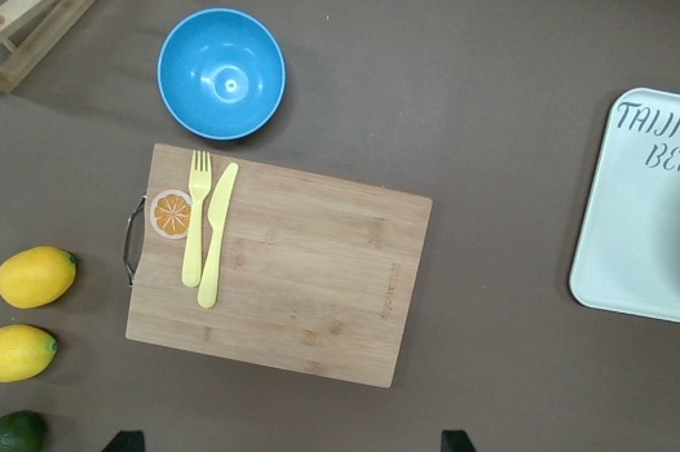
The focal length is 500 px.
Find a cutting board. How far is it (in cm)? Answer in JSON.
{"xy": [319, 252], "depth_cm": 59.4}
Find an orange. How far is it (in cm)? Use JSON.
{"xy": [171, 204], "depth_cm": 58.3}
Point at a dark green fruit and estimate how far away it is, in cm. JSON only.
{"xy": [9, 446], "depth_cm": 58.0}
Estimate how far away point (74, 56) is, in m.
0.574
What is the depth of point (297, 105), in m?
0.586
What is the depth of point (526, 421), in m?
0.637
